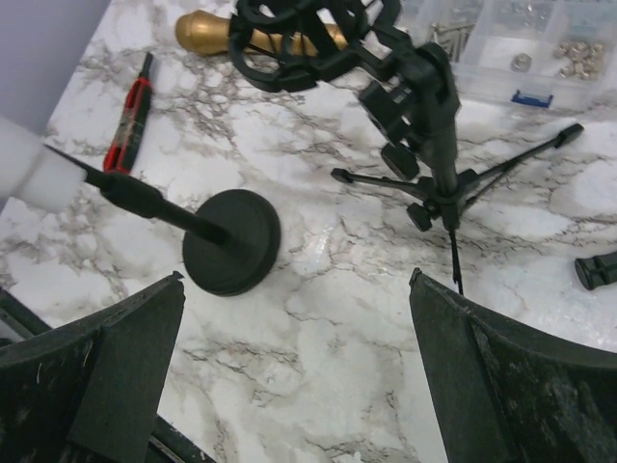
1. Does the hand show up to the left of the gold microphone at pixel x=200, y=29 in the frame? Answer yes or no.
No
2. Should the gold microphone at pixel x=200, y=29 go down or up in the frame in order to reach the stand at pixel x=232, y=238?
down
3. Is the stand at pixel x=232, y=238 left of the robot's gripper in this frame? Answer yes or no.
Yes
